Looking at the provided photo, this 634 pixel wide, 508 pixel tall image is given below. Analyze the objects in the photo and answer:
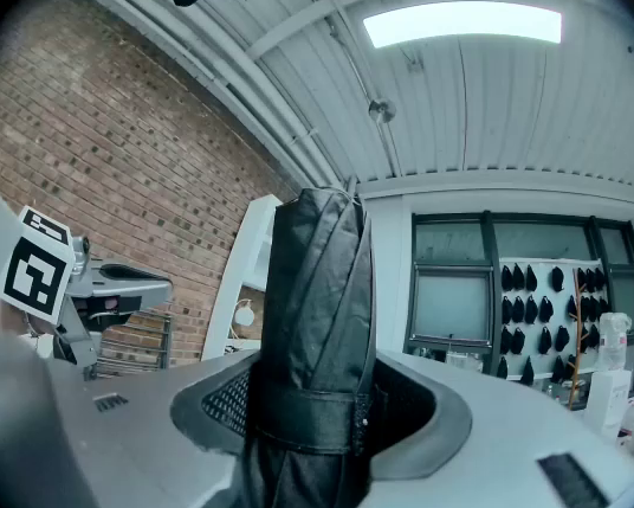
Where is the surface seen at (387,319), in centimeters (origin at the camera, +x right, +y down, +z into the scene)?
(68.4, 62.8, 159.4)

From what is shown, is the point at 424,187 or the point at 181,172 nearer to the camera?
the point at 181,172

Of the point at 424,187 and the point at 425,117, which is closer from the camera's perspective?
the point at 425,117

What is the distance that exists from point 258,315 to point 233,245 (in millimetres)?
679

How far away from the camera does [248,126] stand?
134.0 centimetres

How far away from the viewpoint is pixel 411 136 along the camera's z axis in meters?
1.457

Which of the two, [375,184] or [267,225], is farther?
[375,184]

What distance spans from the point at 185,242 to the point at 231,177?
61.9cm

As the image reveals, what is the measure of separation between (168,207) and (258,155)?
36.48 inches

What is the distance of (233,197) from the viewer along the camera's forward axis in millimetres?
1316

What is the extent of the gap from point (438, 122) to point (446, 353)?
223.4 centimetres

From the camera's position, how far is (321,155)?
5.051 ft

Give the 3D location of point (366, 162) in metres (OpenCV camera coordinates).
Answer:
(0.565, -1.068, 1.933)

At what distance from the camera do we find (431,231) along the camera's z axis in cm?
204.1

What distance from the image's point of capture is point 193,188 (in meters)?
1.044

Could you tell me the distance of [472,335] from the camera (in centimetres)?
136.1

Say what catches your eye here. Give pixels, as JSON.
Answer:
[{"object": "folded black umbrella", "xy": [317, 309]}]

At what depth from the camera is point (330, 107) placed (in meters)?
1.389
